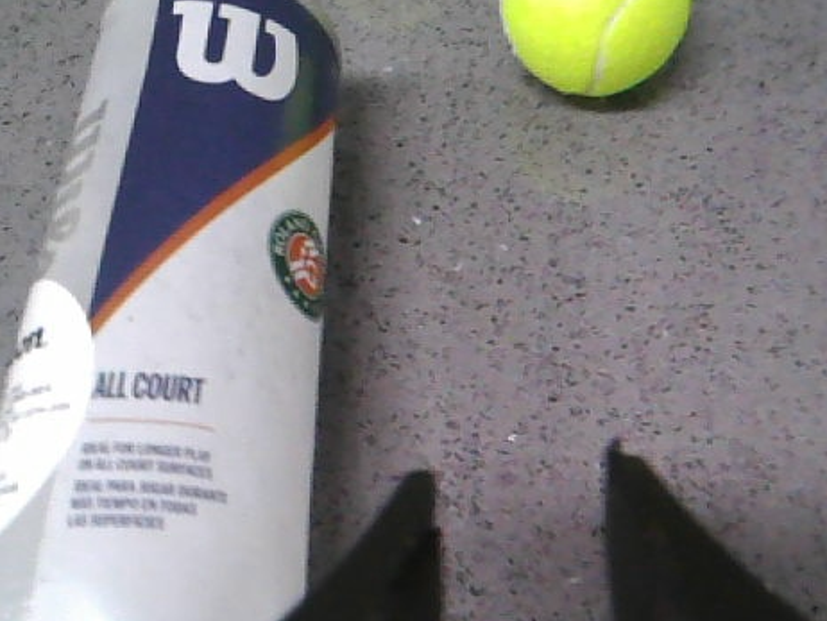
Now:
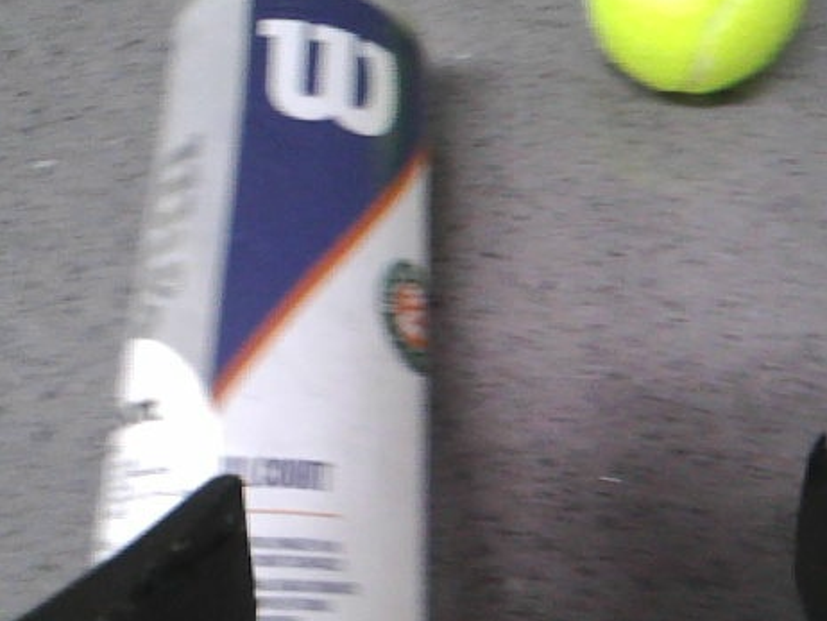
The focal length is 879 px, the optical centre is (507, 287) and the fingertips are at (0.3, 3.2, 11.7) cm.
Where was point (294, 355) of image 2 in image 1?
[175, 284]
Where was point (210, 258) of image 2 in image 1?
[100, 201]
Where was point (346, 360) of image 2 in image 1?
[228, 289]
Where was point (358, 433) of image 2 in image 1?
[236, 356]
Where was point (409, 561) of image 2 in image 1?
[287, 481]
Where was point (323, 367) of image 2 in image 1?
[204, 294]
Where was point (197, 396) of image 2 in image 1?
[78, 321]
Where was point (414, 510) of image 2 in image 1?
[296, 438]
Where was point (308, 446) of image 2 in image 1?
[184, 364]
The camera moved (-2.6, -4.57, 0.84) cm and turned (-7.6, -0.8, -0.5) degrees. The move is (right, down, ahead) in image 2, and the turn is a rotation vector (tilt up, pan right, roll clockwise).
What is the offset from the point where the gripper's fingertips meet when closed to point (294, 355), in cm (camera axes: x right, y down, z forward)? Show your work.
Same point in image 1: (175, 284)
Lens distortion: small
Corrected for the turn = (175, 284) rotated by (7.6, 0.8, 0.5) degrees = (186, 164)
Disparity in y = 164 - 355 = -191 px
Pixels from centre = 164 - 287 = -123 px
Depth = (focal length × move down - pixels from centre × move ahead) / disparity = (879 × (-4.57) - (-123) × 0.84) / (-191) = (-4017.03 - (-103.32)) / (-191) = -3913.71 / (-191) = 20.5 cm
Right of the camera = (x - centre x) × depth / focal length = (294 - 507) × 20.5 / 879 = -5.0 cm
Down from the camera = (y - centre y) × depth / focal length = (355 - 287) × 20.5 / 879 = 1.6 cm
From the fingertips = (right, down, depth) - fingertips = (-5.0, 1.6, 20.5) - (0.3, 3.2, 11.7) = (-5.3, -1.6, 8.8) cm
Is that point where the fingertips would close? no
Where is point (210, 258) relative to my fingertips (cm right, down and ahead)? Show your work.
Same point in image 1: (100, 201)
Lens distortion: small
Corrected for the turn = (100, 201) rotated by (7.6, 0.8, 0.5) degrees = (107, 78)
Disparity in y = 78 - 258 = -180 px
Pixels from centre = 78 - 287 = -209 px
Depth = (focal length × move down - pixels from centre × move ahead) / disparity = (879 × (-4.57) - (-209) × 0.84) / (-180) = (-4017.03 - (-175.56)) / (-180) = -3841.47 / (-180) = 21.3 cm
Right of the camera = (x - centre x) × depth / focal length = (210 - 507) × 21.3 / 879 = -7.2 cm
Down from the camera = (y - centre y) × depth / focal length = (258 - 287) × 21.3 / 879 = -0.7 cm
From the fingertips = (right, down, depth) - fingertips = (-7.2, -0.7, 21.3) - (0.3, 3.2, 11.7) = (-7.5, -3.9, 9.6) cm
Is that point where the fingertips would close? no
